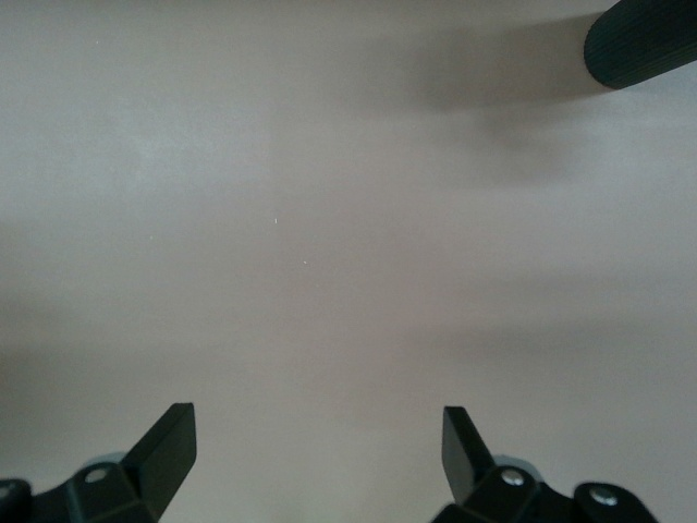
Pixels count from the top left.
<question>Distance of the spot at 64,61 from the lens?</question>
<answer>540 millimetres</answer>
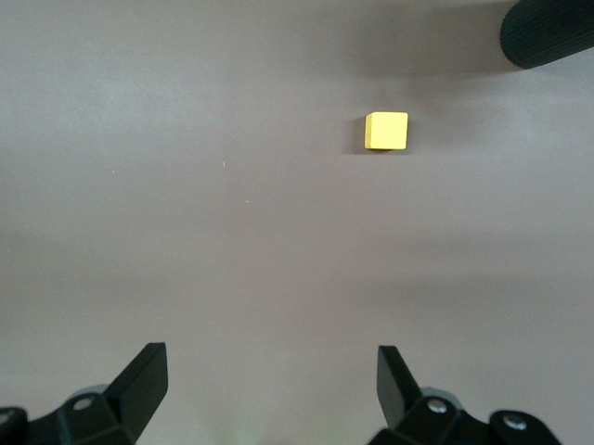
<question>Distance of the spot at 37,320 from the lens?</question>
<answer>605 millimetres</answer>
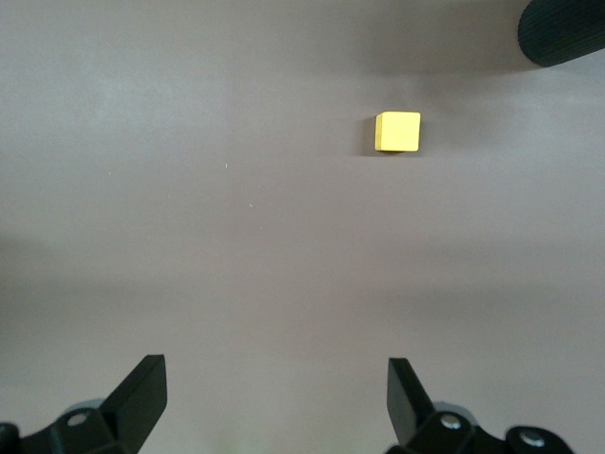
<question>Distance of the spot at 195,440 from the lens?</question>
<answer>641 millimetres</answer>
